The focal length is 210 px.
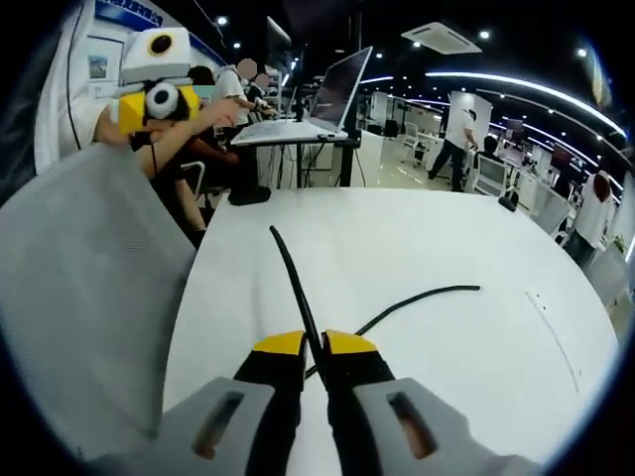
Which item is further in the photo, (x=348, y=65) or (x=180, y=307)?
(x=348, y=65)

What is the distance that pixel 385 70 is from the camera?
3.92 metres

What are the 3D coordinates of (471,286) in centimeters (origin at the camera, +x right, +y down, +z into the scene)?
(24.6, 7.3, 26.2)

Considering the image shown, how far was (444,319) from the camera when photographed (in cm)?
21.9

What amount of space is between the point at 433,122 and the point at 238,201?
5.58 meters

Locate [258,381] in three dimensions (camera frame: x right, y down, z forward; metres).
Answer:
(-0.021, 0.051, 0.060)

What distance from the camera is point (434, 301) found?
0.801 feet

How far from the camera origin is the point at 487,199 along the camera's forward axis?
0.64m

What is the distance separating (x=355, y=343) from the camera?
95 millimetres

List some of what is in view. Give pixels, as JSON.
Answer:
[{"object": "cable", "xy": [295, 283]}]

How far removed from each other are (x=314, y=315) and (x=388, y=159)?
4.76 meters

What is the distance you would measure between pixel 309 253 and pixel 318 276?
0.05 meters

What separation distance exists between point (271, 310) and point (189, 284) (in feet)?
0.42

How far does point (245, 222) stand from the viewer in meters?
0.38

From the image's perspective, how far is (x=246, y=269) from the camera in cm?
28.1

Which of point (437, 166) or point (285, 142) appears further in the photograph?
point (437, 166)

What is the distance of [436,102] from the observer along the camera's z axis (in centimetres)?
397.2

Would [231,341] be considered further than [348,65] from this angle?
No
